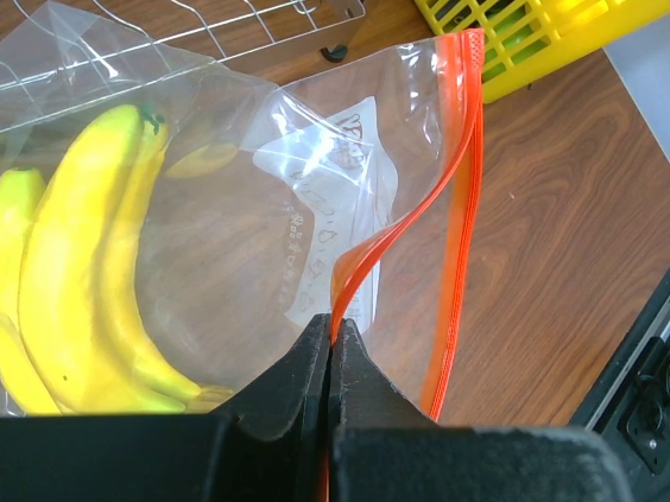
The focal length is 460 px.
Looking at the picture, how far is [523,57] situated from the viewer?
1.270 ft

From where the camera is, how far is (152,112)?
31.2cm

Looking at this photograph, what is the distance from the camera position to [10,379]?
0.235m

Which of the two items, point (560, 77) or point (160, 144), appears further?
point (560, 77)

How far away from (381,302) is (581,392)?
0.803 ft

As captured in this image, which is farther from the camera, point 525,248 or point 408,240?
point 525,248

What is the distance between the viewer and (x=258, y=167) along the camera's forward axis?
12.84 inches

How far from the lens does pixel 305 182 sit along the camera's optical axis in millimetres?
324

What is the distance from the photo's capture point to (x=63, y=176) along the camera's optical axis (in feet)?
0.820

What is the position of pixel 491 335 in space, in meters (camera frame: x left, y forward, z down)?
(-0.143, 0.417, 0.077)

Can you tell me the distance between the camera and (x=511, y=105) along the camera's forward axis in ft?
1.586

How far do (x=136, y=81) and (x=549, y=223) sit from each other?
15.83 inches

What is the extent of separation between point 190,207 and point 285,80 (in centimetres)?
14.0

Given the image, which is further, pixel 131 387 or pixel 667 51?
pixel 667 51

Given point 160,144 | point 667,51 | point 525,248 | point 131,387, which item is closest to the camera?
point 131,387

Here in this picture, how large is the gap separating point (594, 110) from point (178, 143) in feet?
1.601

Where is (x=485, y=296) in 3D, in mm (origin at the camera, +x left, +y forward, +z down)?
(-139, 422, 42)

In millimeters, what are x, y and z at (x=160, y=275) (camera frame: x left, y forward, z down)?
(109, 295, 16)

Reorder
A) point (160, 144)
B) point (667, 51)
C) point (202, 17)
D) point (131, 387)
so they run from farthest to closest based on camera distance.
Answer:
point (667, 51) > point (202, 17) > point (160, 144) > point (131, 387)

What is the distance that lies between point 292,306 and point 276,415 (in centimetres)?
23.6

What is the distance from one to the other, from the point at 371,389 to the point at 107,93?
0.985 ft

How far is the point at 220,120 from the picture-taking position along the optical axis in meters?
0.333

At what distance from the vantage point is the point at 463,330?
1.329ft
